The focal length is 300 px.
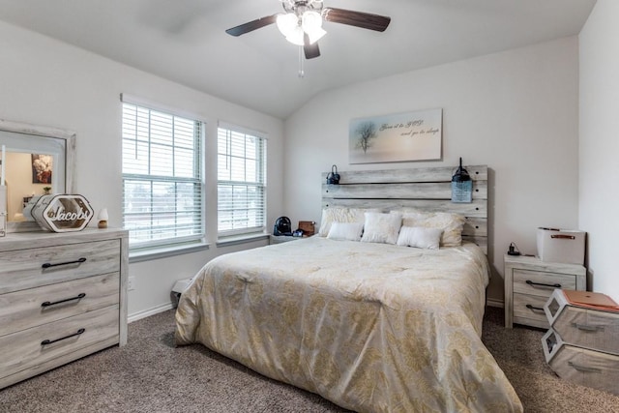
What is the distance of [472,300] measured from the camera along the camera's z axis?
166cm

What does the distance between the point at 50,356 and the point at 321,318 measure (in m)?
1.82

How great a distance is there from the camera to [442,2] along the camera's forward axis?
257 centimetres

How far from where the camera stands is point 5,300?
1.79m

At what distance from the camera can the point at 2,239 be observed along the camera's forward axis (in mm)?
1862

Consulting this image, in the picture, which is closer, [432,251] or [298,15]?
[298,15]

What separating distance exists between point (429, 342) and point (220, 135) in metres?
3.29

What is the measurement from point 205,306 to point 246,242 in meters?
1.94

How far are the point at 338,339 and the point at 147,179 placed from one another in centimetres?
248

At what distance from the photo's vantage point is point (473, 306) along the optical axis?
1627mm

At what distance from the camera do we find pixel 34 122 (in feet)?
7.47

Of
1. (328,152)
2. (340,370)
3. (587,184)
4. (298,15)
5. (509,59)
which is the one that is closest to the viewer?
(340,370)

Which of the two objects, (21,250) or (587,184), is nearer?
(21,250)

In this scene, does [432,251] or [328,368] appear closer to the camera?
[328,368]

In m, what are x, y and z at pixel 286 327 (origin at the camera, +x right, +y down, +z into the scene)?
(-0.14, 0.74, 1.84)

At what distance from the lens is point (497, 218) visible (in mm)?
3234

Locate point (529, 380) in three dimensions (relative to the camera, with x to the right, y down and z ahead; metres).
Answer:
(1.39, 1.10, 1.90)

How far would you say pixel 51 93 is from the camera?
2.37 metres

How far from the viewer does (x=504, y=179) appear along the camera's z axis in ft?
10.5

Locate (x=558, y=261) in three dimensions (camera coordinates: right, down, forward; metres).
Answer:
(2.15, 0.48, 2.61)

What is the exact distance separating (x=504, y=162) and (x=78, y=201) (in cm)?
393

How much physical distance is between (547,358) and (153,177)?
3632 millimetres

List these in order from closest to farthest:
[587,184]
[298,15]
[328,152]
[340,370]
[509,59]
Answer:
[340,370]
[298,15]
[587,184]
[509,59]
[328,152]
